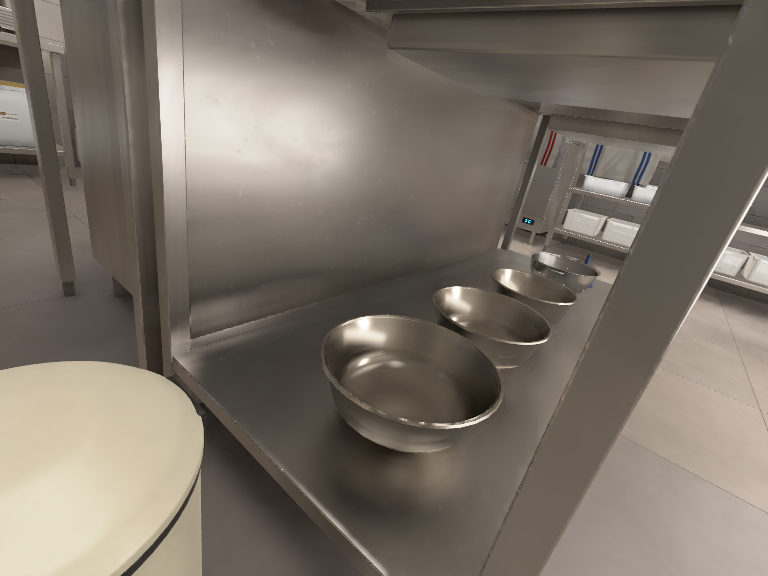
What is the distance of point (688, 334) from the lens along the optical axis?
1812mm

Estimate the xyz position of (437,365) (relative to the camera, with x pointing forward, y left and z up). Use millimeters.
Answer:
(692, -102, -147)

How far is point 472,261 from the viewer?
61.69 inches

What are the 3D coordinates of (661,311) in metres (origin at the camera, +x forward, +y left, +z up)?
(0.189, -0.144, -0.012)

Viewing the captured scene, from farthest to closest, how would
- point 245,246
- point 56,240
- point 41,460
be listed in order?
1. point 56,240
2. point 245,246
3. point 41,460

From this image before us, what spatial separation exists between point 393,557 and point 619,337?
0.36 metres

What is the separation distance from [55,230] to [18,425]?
1046mm

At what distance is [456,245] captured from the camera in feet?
5.08

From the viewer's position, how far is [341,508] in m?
0.45

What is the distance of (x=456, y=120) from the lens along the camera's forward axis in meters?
1.19

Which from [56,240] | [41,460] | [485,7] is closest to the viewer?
[41,460]

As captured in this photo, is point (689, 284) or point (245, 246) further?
point (245, 246)

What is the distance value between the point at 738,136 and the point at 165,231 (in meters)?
0.63

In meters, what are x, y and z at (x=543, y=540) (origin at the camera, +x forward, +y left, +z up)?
(0.257, -0.113, -0.178)

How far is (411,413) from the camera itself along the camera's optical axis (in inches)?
24.41

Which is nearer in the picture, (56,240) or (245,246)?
(245,246)

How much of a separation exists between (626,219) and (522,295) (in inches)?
112.65

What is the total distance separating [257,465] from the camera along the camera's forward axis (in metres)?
0.70

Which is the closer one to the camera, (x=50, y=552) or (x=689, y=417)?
(x=50, y=552)

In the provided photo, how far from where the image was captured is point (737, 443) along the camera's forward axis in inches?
41.55

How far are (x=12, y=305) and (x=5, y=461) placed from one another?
3.680ft

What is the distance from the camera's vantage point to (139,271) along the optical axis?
2.015ft

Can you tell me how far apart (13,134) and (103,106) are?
1823 mm
